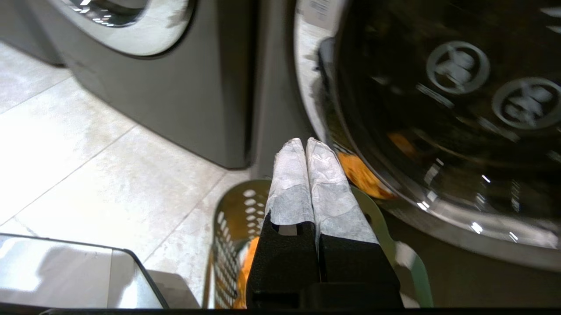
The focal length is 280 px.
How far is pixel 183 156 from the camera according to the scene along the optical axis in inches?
33.20

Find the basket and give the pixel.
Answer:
[232,214]

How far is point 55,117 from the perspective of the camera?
88.3 cm

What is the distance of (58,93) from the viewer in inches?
37.46

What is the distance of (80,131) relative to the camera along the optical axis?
0.860 metres

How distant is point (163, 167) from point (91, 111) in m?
0.350

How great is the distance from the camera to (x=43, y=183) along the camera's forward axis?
74.7cm

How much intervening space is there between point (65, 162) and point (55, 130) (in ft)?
0.466

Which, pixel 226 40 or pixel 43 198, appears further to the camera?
pixel 43 198

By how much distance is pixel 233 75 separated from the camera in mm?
544

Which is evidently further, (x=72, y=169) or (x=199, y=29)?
(x=72, y=169)

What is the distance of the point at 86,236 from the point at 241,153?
0.428m

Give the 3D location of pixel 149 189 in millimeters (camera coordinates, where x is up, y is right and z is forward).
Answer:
(-84, -357, 771)

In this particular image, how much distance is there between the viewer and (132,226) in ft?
2.330

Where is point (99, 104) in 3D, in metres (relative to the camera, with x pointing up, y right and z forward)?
(0.183, -0.605, 0.942)

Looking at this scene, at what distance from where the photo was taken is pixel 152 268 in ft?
2.185

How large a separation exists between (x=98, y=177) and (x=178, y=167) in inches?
8.32
